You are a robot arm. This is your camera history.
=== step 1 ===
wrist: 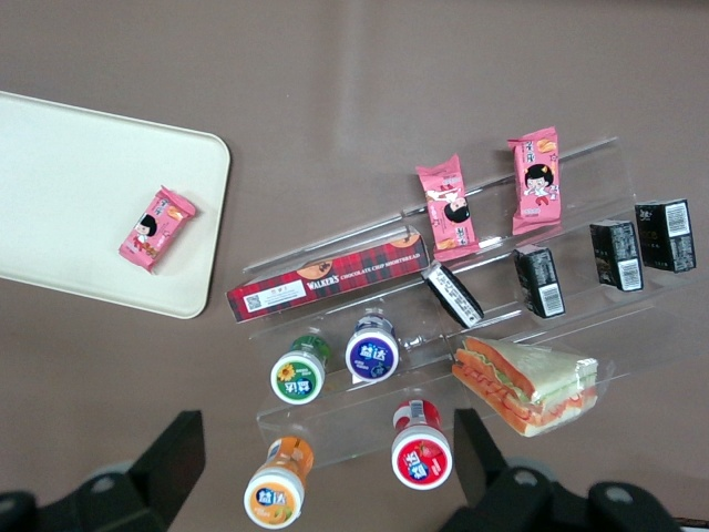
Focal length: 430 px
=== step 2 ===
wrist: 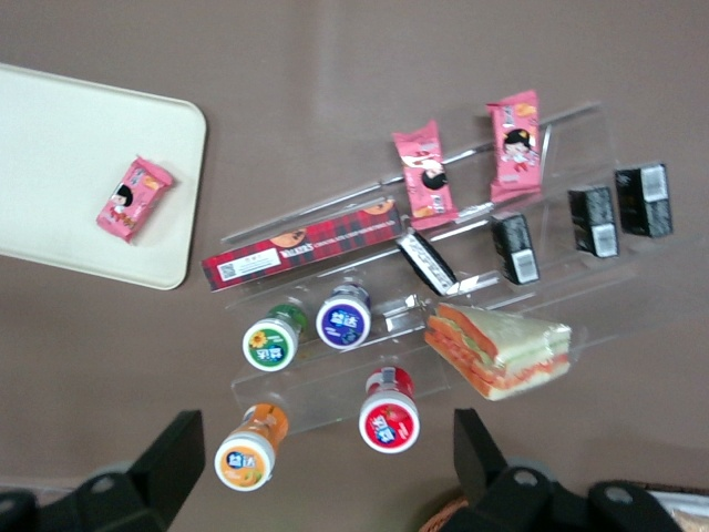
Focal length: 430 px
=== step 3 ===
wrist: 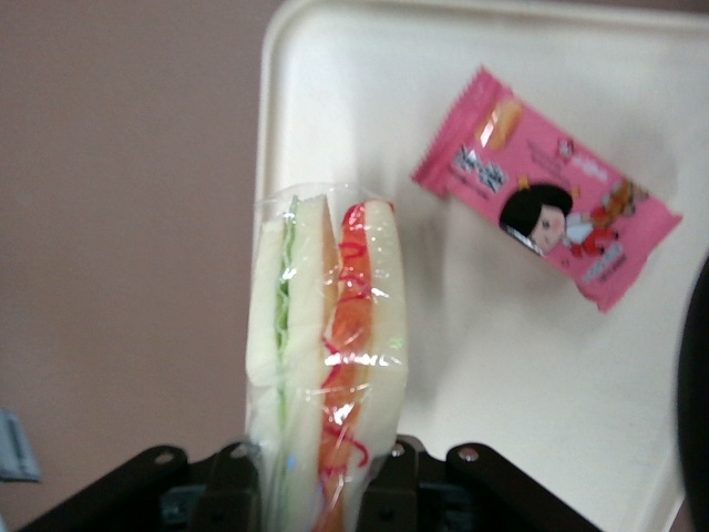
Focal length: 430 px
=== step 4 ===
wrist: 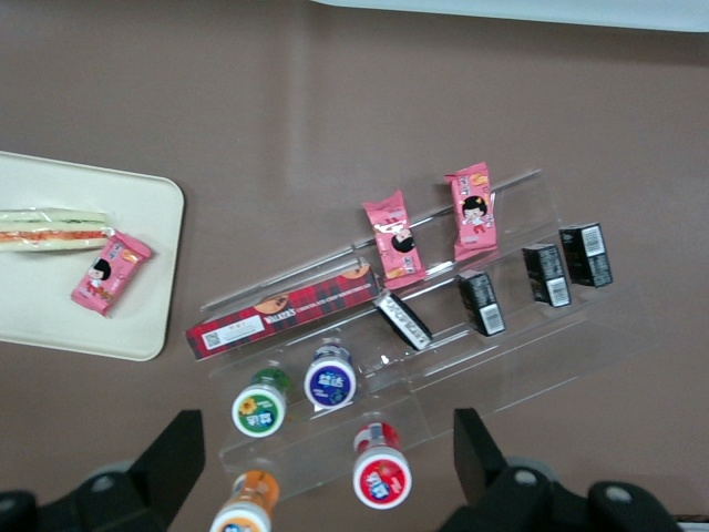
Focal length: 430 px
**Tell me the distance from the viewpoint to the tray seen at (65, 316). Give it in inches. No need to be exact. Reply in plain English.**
I'd say 24 inches.

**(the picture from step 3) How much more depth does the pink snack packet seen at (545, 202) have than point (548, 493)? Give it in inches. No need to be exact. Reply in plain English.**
4 inches.

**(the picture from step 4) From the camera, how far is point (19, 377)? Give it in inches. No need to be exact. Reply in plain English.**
The depth is 24 inches.

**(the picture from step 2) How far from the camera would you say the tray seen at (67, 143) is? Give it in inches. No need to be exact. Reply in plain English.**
It's 24 inches away.

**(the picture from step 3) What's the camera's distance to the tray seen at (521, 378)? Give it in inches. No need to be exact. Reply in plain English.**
About 10 inches.

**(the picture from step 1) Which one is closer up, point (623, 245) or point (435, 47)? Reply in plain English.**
Should be point (623, 245).

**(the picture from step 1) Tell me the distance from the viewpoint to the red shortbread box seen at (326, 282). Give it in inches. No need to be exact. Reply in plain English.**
Roughly 20 inches.

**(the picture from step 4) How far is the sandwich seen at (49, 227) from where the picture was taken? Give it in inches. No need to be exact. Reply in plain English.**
23 inches, roughly.

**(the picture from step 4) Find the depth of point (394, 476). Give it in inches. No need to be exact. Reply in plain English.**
Its depth is about 16 inches.

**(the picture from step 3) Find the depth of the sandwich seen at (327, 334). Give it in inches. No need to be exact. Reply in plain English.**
About 5 inches from the camera.

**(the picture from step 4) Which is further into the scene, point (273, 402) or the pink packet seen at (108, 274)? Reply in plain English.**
That's the pink packet seen at (108, 274).

